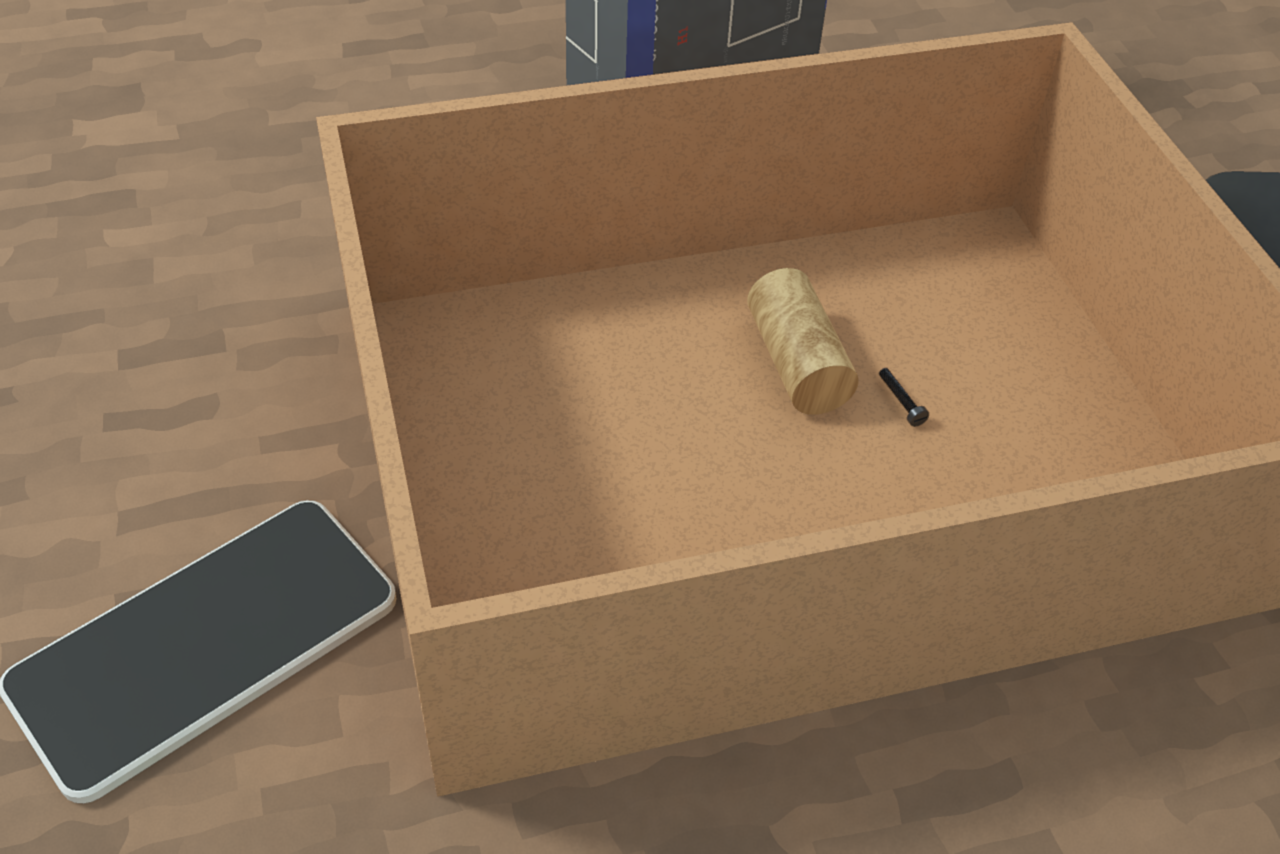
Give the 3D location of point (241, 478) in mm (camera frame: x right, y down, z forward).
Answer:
(-192, 25, 661)

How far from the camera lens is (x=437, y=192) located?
0.696 meters

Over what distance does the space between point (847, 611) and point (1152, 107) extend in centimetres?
52.1

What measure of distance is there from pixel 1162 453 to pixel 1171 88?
0.334m

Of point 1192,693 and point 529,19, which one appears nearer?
point 1192,693

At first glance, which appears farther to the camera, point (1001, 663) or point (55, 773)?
point (1001, 663)

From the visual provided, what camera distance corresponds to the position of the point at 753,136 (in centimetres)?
72.3

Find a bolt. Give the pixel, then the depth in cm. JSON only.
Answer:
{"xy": [904, 398], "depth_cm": 69.6}

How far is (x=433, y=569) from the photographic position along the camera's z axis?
62.6 centimetres

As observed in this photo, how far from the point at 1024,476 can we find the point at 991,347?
0.089 meters

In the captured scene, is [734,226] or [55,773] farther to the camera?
[734,226]

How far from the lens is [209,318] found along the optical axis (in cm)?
73.3

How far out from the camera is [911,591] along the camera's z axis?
532 millimetres

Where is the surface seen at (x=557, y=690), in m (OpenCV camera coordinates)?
(-0.031, 0.100, 0.518)

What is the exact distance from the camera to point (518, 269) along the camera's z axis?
749 mm

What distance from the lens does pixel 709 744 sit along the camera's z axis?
1.885ft

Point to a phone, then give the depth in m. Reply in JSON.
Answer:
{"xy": [193, 649], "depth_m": 0.587}

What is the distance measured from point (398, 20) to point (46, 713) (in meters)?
0.542

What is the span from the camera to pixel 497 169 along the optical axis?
2.281 feet
